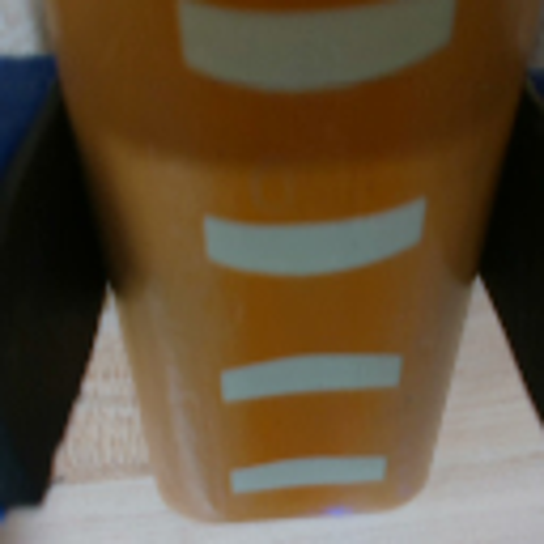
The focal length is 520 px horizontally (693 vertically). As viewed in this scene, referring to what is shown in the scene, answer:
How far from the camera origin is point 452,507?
5.36 inches

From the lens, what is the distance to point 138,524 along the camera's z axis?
128mm

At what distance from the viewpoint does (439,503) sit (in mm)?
135

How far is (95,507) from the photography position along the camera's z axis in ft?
0.410

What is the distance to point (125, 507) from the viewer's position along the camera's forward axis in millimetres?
125

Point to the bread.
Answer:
(286, 257)
